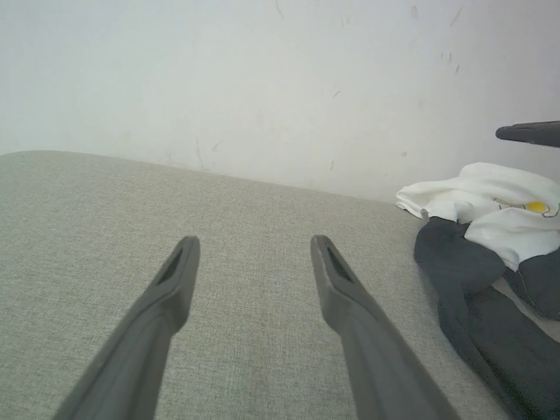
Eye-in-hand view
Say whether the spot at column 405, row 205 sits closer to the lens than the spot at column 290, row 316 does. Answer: Nope.
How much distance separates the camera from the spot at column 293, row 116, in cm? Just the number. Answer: 51.0
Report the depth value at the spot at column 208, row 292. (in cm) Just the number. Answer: 22.2
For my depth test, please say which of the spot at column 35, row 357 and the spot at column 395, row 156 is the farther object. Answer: spot at column 395, row 156
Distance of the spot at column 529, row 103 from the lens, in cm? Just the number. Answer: 48.5
